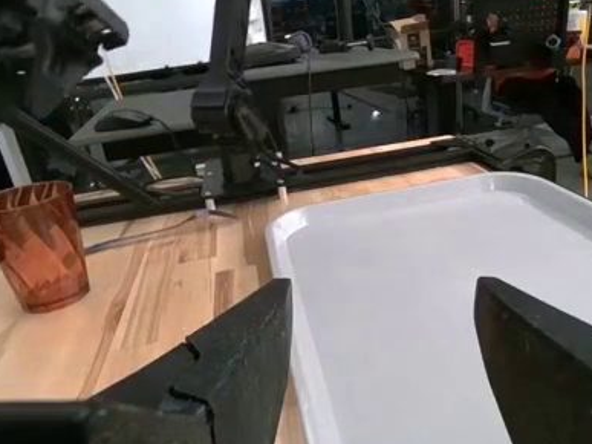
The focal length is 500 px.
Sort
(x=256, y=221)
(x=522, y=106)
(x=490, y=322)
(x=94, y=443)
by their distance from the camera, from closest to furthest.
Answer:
(x=94, y=443)
(x=490, y=322)
(x=256, y=221)
(x=522, y=106)

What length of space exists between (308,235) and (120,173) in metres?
0.316

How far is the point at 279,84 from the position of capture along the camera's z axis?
1086mm

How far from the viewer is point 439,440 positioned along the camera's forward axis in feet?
0.956

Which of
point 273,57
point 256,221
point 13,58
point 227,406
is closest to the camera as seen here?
point 227,406

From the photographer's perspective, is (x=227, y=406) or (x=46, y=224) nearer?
(x=227, y=406)

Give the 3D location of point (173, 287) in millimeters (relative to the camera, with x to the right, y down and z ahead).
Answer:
(-124, 67, 525)

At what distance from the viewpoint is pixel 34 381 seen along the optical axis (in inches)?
16.27

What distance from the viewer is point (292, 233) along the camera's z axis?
59.7 cm

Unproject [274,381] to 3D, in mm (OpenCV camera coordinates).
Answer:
(-3, 28, 88)

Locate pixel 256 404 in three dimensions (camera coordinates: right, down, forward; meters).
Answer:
(-0.006, 0.028, 0.077)

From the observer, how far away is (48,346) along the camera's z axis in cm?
45.7

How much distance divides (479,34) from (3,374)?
2218 millimetres

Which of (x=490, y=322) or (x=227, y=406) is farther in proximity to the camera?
(x=490, y=322)

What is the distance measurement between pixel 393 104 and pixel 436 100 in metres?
1.063

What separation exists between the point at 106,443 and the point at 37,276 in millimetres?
522

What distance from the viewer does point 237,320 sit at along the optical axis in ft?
0.271

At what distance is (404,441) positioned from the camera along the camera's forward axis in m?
0.295

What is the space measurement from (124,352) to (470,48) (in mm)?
2234

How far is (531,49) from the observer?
85.77 inches

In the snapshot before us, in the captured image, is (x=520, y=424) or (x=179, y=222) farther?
(x=179, y=222)

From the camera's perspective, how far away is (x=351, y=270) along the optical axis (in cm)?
50.0

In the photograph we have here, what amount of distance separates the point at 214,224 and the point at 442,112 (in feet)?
7.655
